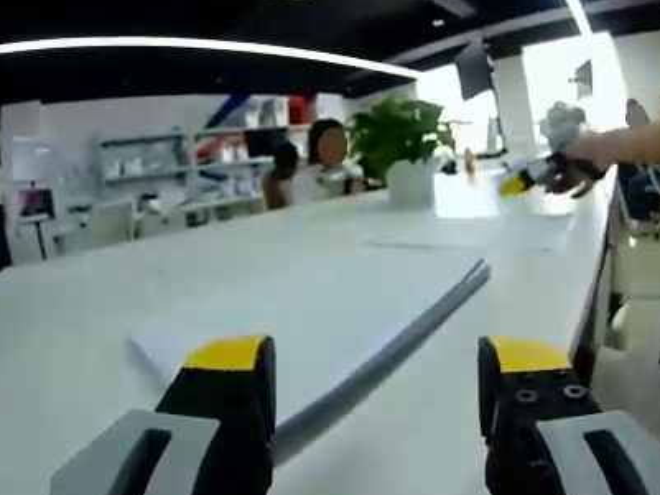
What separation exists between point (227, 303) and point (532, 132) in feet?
19.385

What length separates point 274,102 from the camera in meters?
5.580

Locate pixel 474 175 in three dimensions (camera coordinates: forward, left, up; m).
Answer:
(1.665, -0.748, 0.364)

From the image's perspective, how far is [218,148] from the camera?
5307 mm

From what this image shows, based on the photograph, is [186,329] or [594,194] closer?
[186,329]

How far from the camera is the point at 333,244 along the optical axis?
0.623 metres

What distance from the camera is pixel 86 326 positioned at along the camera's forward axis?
32.7 centimetres

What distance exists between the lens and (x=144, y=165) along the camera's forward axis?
4.644 meters

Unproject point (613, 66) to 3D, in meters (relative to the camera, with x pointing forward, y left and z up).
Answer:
(3.417, -4.259, 2.597)

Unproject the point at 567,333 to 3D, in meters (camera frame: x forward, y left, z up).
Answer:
(0.194, -0.158, -0.066)

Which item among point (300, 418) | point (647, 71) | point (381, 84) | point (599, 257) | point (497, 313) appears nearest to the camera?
point (300, 418)

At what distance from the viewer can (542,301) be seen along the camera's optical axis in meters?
0.250

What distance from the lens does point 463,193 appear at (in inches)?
42.06

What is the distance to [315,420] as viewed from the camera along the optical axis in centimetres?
17.5

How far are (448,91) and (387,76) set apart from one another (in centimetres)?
124.2

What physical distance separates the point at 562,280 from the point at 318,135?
1.722 metres

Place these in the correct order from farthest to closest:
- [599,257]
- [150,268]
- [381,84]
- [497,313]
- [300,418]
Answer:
[381,84] > [150,268] > [599,257] > [497,313] > [300,418]

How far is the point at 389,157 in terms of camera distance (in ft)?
3.009

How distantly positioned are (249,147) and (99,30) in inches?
88.99

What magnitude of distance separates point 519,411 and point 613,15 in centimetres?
612.0

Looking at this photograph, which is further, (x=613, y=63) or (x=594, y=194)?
(x=613, y=63)

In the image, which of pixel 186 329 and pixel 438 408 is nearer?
pixel 438 408

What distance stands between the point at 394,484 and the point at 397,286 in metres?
0.209
